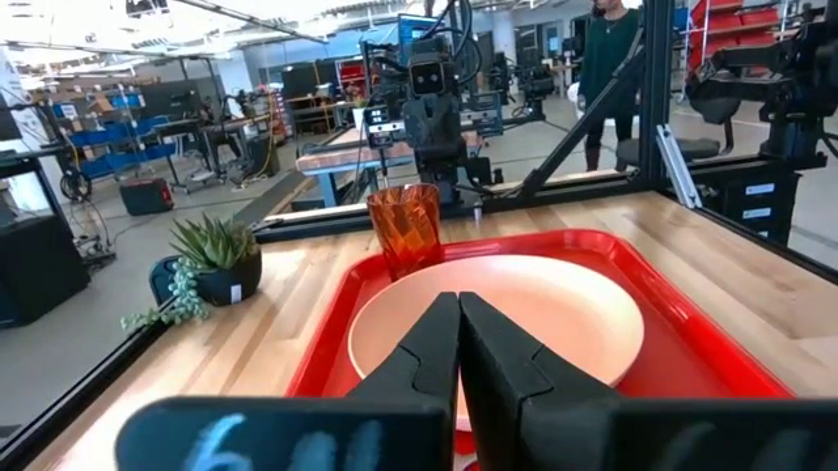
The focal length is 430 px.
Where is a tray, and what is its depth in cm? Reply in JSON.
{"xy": [694, 364], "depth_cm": 34.0}
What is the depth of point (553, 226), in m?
0.657
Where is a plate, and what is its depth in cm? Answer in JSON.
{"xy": [574, 309], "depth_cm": 41.5}
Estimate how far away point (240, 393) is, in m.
0.396
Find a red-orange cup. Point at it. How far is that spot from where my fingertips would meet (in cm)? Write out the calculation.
Where the fingertips would meet: at (461, 313), depth: about 11.0 cm
Red-orange cup: at (402, 207), depth: about 49.8 cm
Forward = object depth - fingertip depth = 49.8 - 11.0 = 38.8 cm
Right of the fingertips: about -3.3 cm
Down from the fingertips: about -5.6 cm
Distance = sqrt(forward^2 + right^2 + down^2) = sqrt(38.8^2 + (-3.3)^2 + (-5.6)^2) = 39.3 cm
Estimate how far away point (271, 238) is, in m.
0.795
